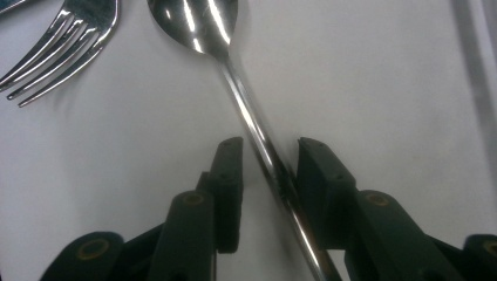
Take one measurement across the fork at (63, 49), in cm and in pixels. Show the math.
Real size ~ 2.0 cm
Endpoints: (45, 34), (83, 66)
Apparent size = sqrt((83 - 45)**2 + (66 - 34)**2) = 50 px
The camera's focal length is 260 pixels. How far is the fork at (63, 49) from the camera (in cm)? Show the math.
Distance = focal length * real size / apparent size = 260 * 2.0 / 50 = 10.4 cm
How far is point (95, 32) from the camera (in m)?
0.109
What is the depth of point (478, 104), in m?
0.113
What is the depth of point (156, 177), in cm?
11.2
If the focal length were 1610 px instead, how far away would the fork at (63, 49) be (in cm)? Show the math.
Distance = focal length * real size / apparent size = 1610 * 2.0 / 50 = 64.4 cm
